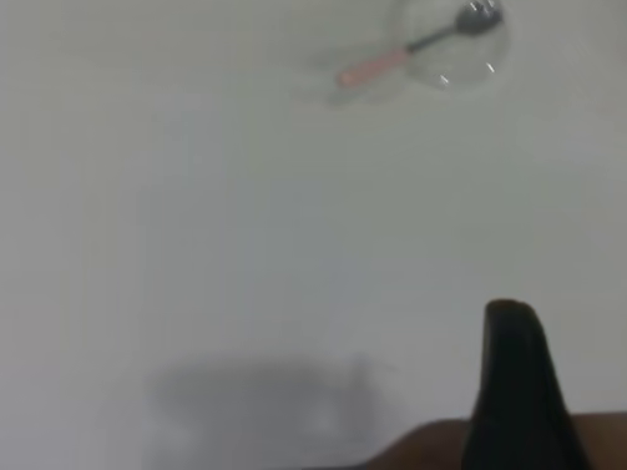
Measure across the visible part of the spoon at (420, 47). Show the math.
Real size ≈ 12.8 cm
Opposite edges: (351, 86), (499, 4)
Size in the image = √((499 - 351)² + (86 - 4)²) = 169 px
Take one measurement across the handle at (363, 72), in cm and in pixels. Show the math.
Real size ≈ 5.7 cm
Opposite edges: (337, 83), (409, 54)
Size in the image = √((409 - 337)² + (83 - 54)²) = 78 px
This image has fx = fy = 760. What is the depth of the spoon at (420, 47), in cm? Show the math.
Depth = focal length · real size / size in the image = 760 · 12.8 / 169 = 57.6 cm
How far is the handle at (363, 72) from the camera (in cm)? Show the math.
Depth = focal length · real size / size in the image = 760 · 5.7 / 78 = 55.5 cm
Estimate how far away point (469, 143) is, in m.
0.543
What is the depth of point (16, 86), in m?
0.520
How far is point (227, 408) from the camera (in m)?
0.483
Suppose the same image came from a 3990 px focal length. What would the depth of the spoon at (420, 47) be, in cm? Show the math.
Depth = focal length · real size / size in the image = 3990 · 12.8 / 169 = 302.2 cm
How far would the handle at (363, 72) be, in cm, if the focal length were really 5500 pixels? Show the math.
Depth = focal length · real size / size in the image = 5500 · 5.7 / 78 = 401.9 cm
